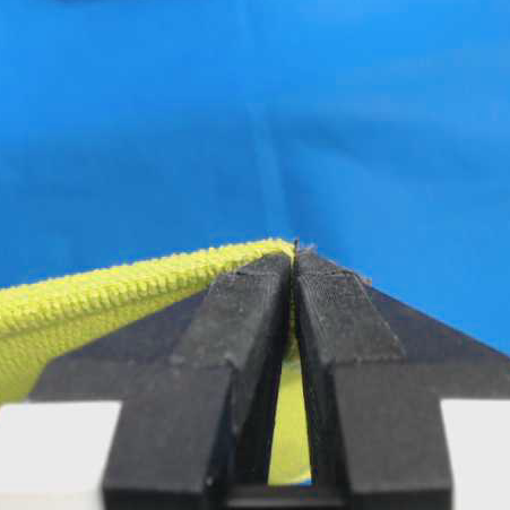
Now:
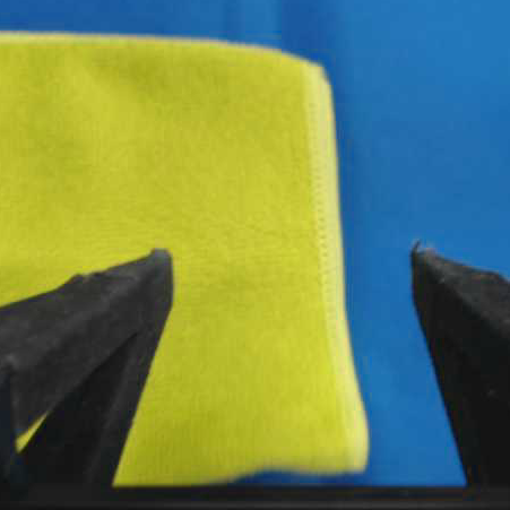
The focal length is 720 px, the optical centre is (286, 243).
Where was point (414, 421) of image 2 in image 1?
out of view
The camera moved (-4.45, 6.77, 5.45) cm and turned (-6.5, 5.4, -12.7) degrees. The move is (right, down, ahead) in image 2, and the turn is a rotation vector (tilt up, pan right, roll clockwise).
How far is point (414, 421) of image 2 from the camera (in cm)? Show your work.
Same point in image 1: out of view, so can't triangulate
Depth by eye ≈ 19.1 cm
